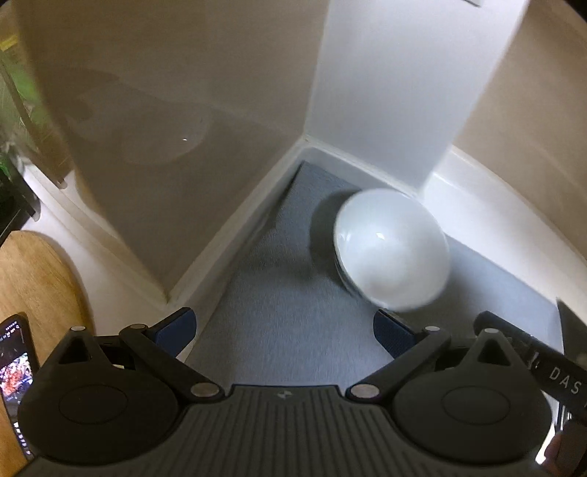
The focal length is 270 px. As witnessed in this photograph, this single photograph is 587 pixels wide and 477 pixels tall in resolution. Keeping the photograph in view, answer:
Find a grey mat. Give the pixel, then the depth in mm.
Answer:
(293, 323), 229 mm

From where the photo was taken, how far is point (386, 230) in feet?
0.825

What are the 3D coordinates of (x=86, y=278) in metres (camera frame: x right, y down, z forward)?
(-0.219, 0.034, 0.233)

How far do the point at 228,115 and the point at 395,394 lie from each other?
156 mm

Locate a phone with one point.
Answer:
(17,370)

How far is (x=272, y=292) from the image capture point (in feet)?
0.782

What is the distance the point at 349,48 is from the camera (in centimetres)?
17.6

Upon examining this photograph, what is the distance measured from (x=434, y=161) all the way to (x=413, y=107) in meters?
0.061

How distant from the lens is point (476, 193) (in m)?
0.341

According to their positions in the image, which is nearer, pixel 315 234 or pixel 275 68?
pixel 275 68

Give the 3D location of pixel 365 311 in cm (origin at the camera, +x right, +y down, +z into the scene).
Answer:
(7.3, 6.0, 23.8)

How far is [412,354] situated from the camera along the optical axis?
75 mm

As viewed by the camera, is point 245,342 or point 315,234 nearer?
point 245,342

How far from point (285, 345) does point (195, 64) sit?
21.2 centimetres

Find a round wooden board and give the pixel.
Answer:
(40, 279)

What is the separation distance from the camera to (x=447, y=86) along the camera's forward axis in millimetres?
161

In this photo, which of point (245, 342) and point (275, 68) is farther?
point (245, 342)

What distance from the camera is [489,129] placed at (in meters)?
0.273

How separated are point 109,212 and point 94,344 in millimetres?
56

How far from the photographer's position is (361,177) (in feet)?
0.916

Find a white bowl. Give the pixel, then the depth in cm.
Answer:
(392, 253), 25.6 cm
